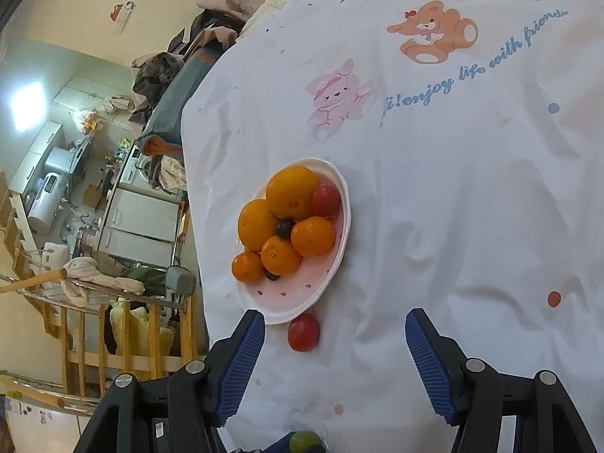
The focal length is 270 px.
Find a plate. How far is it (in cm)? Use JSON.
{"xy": [281, 300], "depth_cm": 29.4}
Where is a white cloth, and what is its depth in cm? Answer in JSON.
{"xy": [521, 179], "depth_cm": 14.9}
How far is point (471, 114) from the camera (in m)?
0.186
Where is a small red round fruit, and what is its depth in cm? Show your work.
Pixel: (303, 329)
Opposite edges: (287, 332), (320, 332)
Size in the image = 320 − 287 = 33 px
Actual size ≈ 3.2 cm
Depth = focal length × actual size ÷ size in the image = 270 × 3.2 ÷ 33 = 26.2 cm
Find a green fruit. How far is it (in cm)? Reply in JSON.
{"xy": [301, 441], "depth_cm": 19.7}
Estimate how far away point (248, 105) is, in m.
0.480
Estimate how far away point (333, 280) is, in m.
0.250
